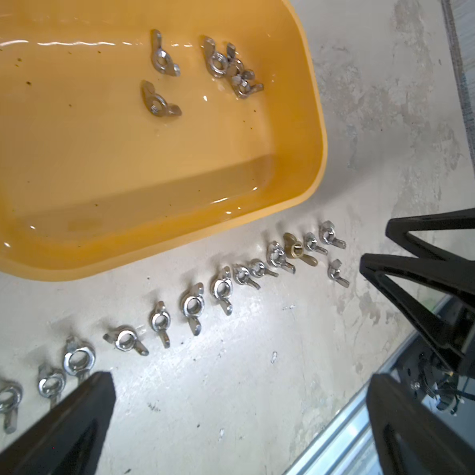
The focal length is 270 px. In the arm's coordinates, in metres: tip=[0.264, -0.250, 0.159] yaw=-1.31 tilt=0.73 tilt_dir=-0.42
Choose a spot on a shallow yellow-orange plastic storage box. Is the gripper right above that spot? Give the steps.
Shallow yellow-orange plastic storage box: at (70, 184)
Spot straight below the gripper: (159, 314)
Error right in the image ≈ -0.063 m
Error up in the image ≈ 0.091 m
Image right, in the arm's axes = (cos(yaw), sin(yaw)) = (cos(-1.31), sin(-1.31)) = (0.258, -0.966)
Image up, in the arm's axes = (-sin(yaw), cos(yaw)) = (0.966, 0.258)
Move = error right × image right + error up × image up = -0.063 × (0.258, -0.966) + 0.091 × (0.966, 0.258) = (0.072, 0.084) m
New position = tip + move = (0.264, -0.250) + (0.072, 0.084) = (0.336, -0.166) m
Length of the move = √(0.072² + 0.084²) = 0.111 m
Lined up (within 0.02 m)? 0.111 ≥ 0.02, so no
